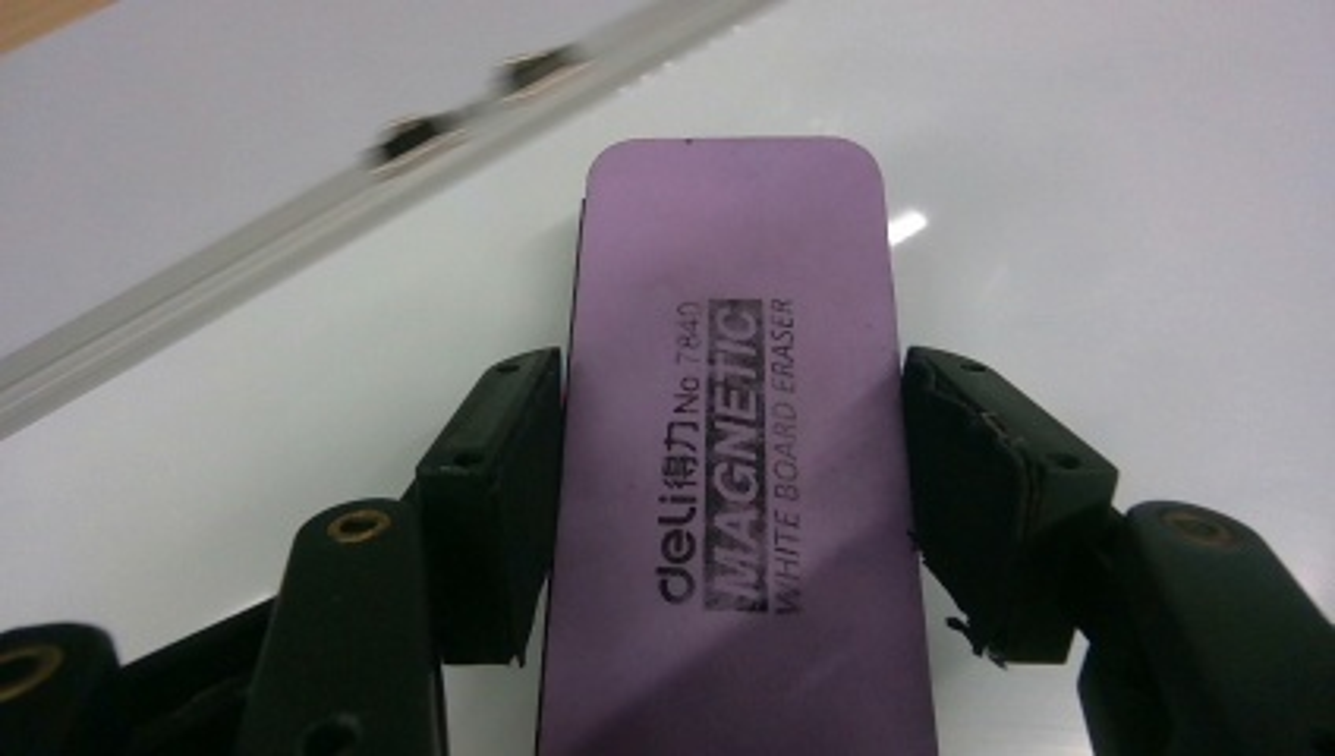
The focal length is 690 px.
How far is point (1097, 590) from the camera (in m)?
0.065
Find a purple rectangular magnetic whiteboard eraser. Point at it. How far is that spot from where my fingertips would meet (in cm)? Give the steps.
Where the fingertips would meet: at (725, 423), depth ~ 11.4 cm
Purple rectangular magnetic whiteboard eraser: at (738, 637), depth ~ 7.9 cm
Forward = object depth - fingertip depth = 7.9 - 11.4 = -3.5 cm
Right of the fingertips ~ -0.1 cm
Down from the fingertips ~ 2.3 cm
Straight-line distance = sqrt(forward**2 + right**2 + down**2) = sqrt((-3.5)**2 + (-0.1)**2 + 2.3**2) = 4.2 cm
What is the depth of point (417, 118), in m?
0.171
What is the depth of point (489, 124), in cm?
15.7
